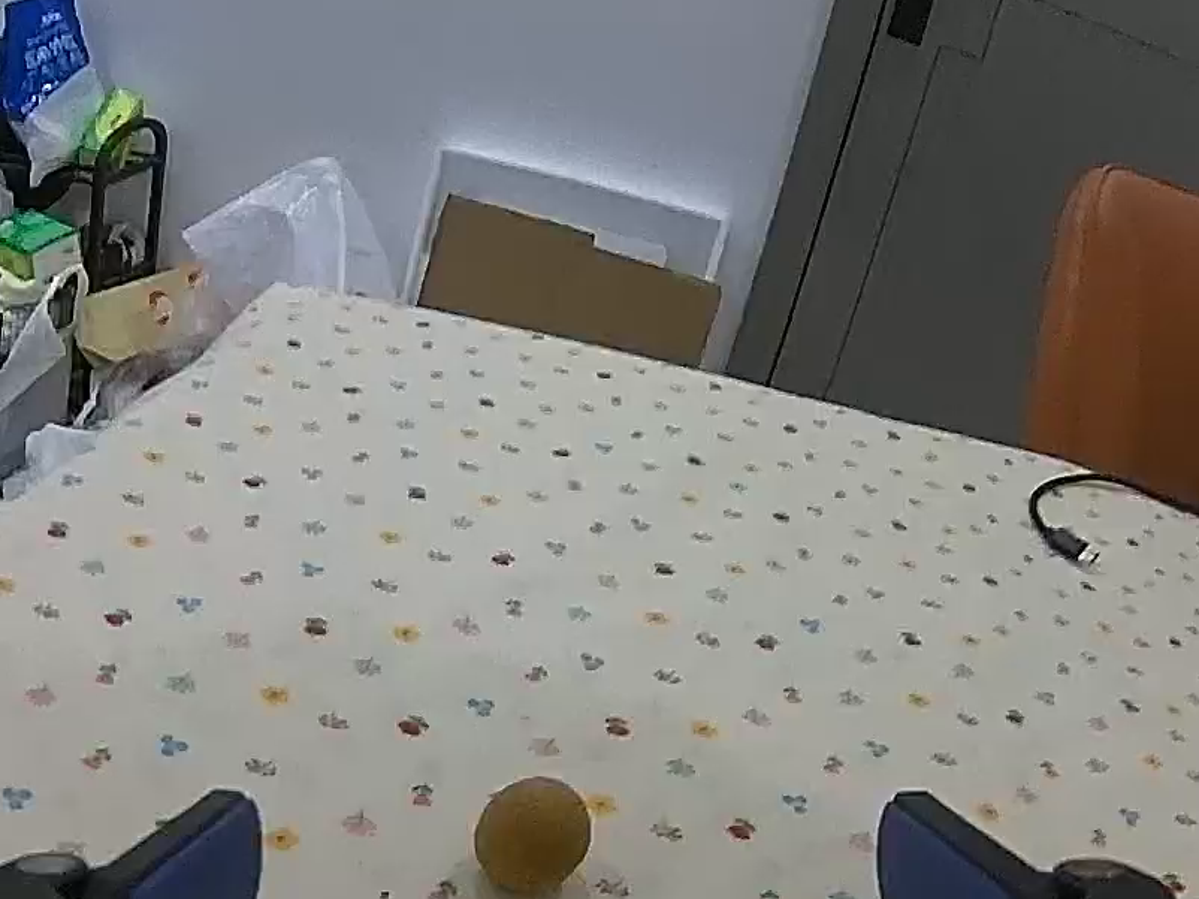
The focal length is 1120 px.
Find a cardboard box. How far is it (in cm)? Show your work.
Pixel: (515, 269)
Opposite edges: (431, 248), (711, 324)
Size in pixels = √((711 − 431)² + (324 − 248)²) = 290 px
Real size ≈ 44.9 cm
Distance = focal length × real size ÷ size in pixels = 1120 × 44.9 ÷ 290 = 173.4 cm
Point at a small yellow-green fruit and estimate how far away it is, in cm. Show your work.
Pixel: (531, 836)
Opposite edges: (488, 878), (574, 792)
Size in pixels = √((574 − 488)² + (878 − 792)²) = 122 px
Real size ≈ 2.8 cm
Distance = focal length × real size ÷ size in pixels = 1120 × 2.8 ÷ 122 = 25.7 cm
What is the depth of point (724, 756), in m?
0.304
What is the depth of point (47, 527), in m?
0.318
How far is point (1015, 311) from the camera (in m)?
1.666
